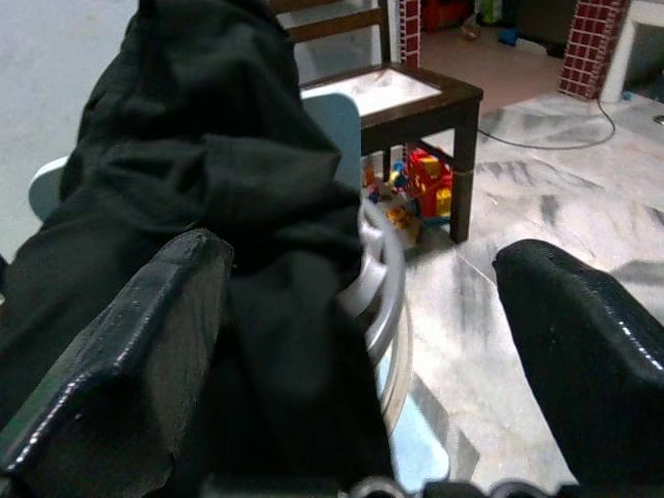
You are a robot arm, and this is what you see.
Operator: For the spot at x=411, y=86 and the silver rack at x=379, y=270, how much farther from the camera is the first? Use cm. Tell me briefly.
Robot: 73.3 cm.
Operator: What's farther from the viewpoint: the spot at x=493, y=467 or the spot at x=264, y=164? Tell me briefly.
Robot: The spot at x=493, y=467, I'd say.
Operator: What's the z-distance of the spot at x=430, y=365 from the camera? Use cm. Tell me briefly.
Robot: Looks like 89.0 cm.
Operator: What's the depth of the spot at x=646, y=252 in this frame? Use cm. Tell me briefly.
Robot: Looks like 103.8 cm.
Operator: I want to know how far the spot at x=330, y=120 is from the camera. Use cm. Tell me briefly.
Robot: I'd estimate 49.3 cm.
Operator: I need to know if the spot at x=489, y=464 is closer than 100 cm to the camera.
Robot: yes
